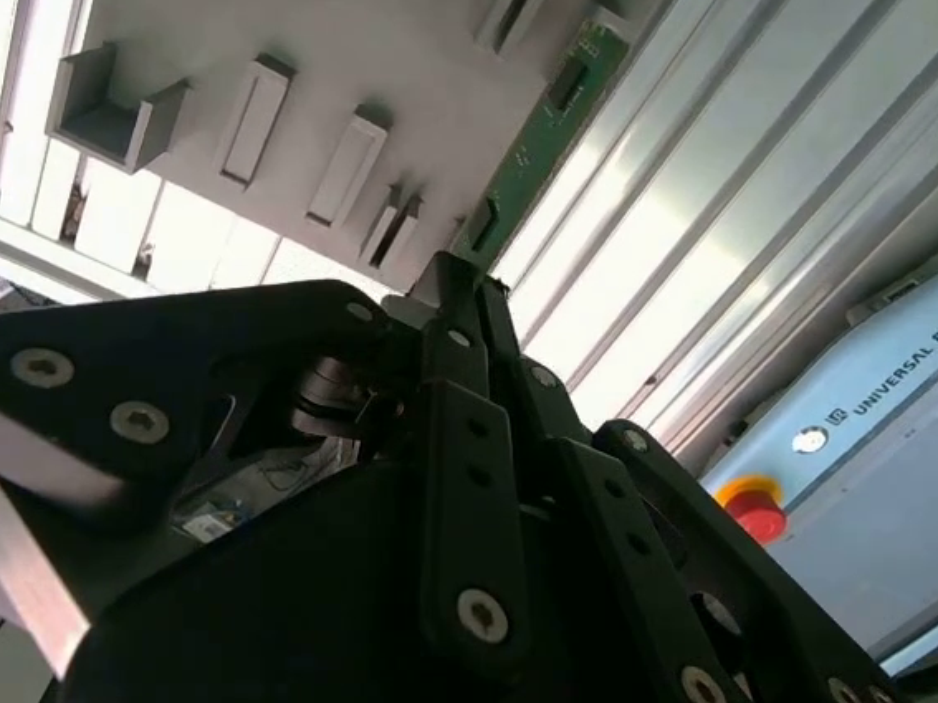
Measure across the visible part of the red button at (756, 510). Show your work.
True size: about 2.8 cm
Endpoints: (740, 493), (778, 534)
Size in pixels = sqrt((778 - 740)^2 + (534 - 493)^2) = 56 px
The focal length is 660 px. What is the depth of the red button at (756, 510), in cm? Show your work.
Distance = focal length * true size / size in pixels = 660 * 2.8 / 56 = 33.0 cm
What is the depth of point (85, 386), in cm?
7.4
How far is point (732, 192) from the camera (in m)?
0.31
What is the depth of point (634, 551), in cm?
8.4
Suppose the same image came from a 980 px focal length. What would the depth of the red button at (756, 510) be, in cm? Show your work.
Distance = focal length * true size / size in pixels = 980 * 2.8 / 56 = 49.0 cm
